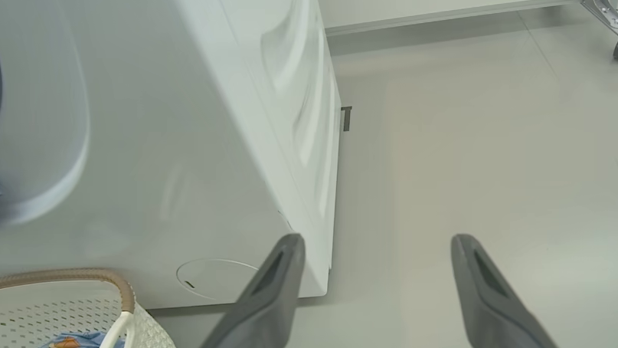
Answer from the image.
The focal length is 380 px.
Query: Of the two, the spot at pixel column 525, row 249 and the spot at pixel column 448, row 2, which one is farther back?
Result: The spot at pixel column 448, row 2.
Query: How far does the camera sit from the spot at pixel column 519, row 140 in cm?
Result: 62.2 cm.
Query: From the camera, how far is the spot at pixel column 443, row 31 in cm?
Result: 95.4 cm.
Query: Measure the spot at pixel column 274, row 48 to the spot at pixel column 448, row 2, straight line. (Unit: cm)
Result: 64.4 cm.
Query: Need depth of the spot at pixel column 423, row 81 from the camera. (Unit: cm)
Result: 81.4 cm.
